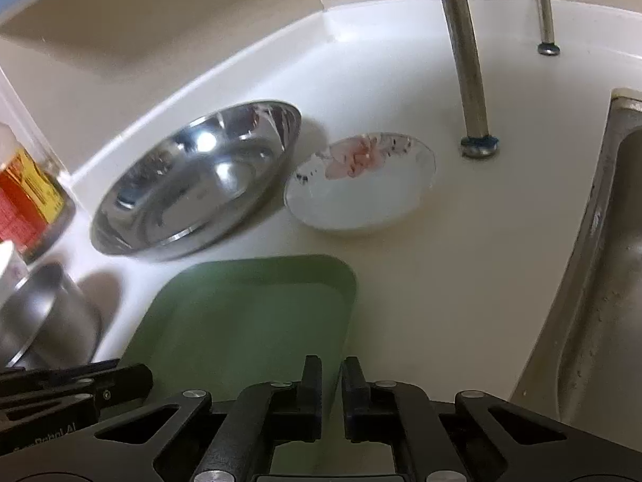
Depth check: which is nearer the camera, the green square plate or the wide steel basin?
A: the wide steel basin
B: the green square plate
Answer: B
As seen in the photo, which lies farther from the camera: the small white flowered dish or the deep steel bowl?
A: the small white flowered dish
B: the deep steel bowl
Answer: A
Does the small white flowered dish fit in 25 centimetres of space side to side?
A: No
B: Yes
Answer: B
